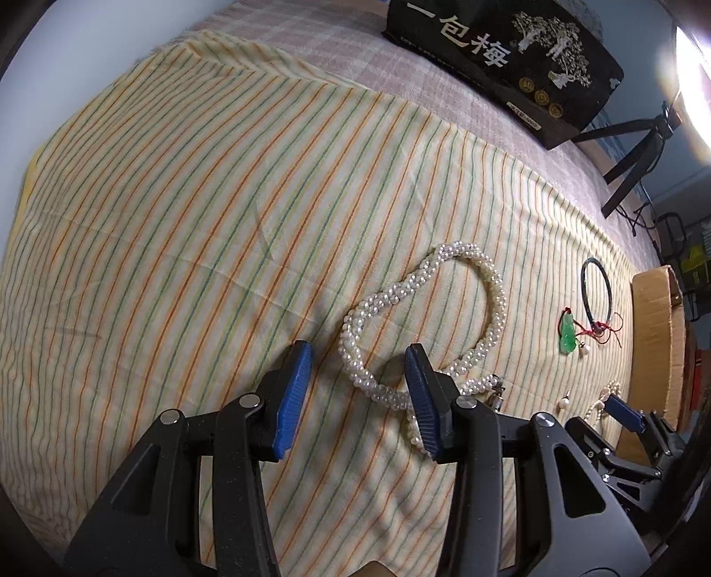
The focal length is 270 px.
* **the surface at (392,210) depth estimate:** 141 millimeters
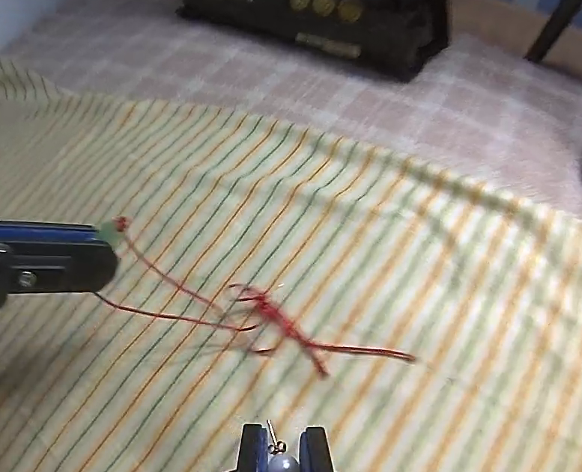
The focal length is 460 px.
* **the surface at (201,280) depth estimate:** 202 millimeters
